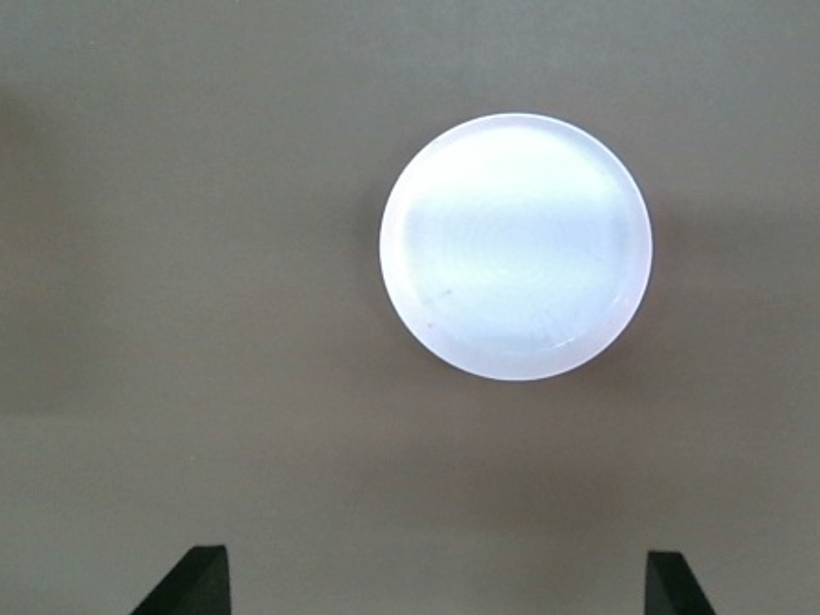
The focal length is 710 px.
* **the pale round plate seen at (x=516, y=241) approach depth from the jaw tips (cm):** 33.7
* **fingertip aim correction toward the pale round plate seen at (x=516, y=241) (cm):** 3.2 to the right, 6.8 up
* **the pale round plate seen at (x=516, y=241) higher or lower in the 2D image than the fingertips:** higher
